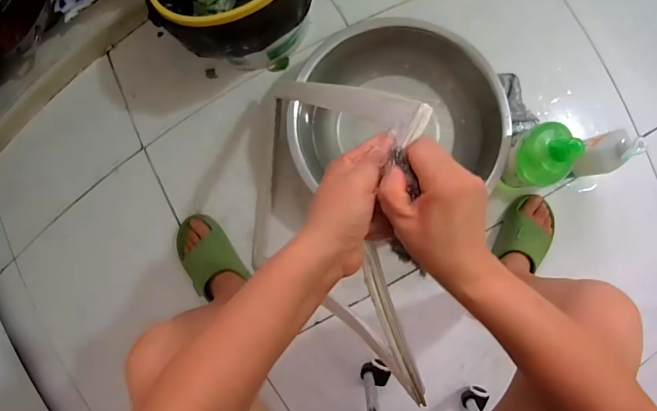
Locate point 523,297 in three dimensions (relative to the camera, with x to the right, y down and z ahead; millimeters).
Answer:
(156, 72, 296)

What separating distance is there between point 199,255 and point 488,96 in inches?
24.48

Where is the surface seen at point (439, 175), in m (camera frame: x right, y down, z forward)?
(0.080, -0.022, 0.293)

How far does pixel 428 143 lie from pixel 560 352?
0.643ft

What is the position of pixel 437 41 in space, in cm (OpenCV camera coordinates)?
(18.6, -29.4, 66.9)

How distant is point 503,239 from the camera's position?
28.99 inches

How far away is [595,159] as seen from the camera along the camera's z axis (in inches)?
23.05

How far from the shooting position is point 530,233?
2.334 feet

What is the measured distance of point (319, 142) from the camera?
30.15 inches

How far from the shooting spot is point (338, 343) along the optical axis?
0.771 m

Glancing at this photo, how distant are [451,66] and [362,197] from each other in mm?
510

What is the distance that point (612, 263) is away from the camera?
0.751 metres

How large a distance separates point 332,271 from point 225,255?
501mm

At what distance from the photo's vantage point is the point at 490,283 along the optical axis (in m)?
0.302

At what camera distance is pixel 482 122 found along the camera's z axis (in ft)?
2.395

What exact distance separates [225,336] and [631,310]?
1.259 feet

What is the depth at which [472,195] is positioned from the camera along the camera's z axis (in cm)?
29.2
